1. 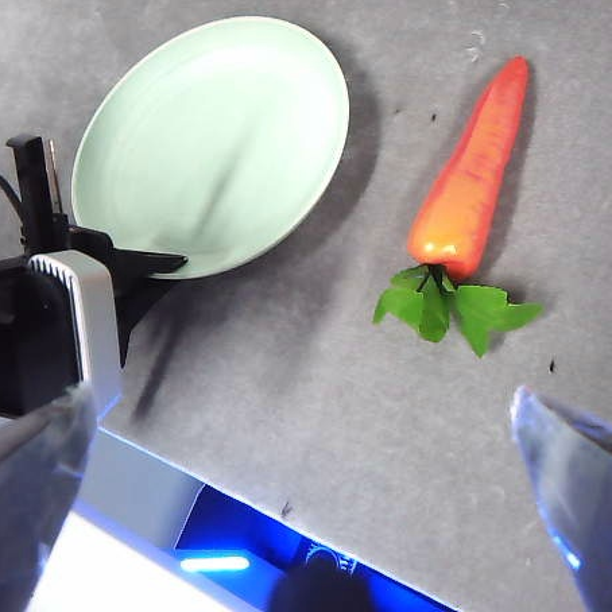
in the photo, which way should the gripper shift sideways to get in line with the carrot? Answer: Right.
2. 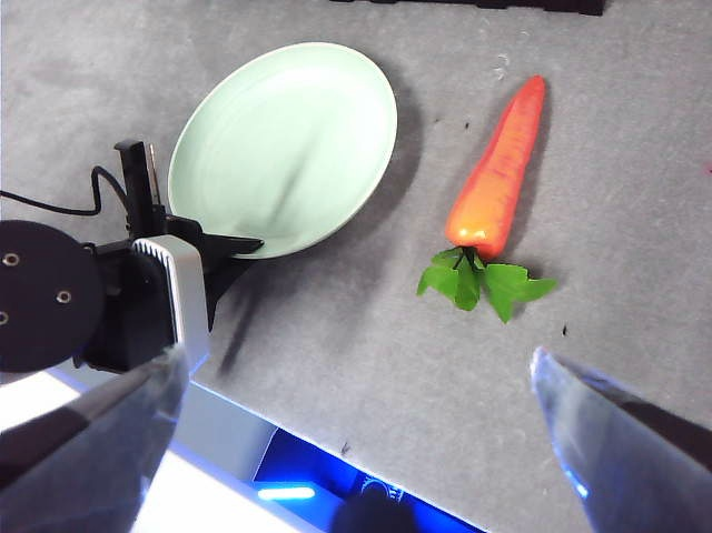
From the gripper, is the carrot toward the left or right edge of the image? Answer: Right.
